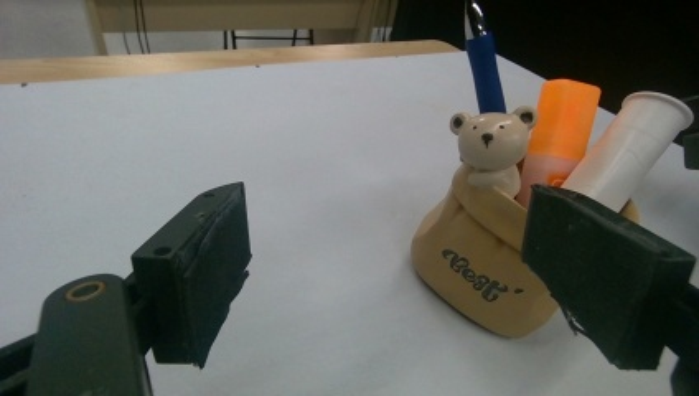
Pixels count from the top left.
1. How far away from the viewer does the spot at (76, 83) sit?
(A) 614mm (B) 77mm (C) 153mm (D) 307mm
D
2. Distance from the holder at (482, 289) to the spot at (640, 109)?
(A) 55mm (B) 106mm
B
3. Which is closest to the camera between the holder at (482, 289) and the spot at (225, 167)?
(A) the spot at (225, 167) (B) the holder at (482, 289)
B
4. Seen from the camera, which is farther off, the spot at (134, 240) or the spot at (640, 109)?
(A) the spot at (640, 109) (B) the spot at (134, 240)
B
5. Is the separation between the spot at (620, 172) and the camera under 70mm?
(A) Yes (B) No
B
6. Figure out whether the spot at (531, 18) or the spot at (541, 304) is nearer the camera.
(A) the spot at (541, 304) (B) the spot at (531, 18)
A
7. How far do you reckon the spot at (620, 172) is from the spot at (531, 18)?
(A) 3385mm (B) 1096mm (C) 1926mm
B
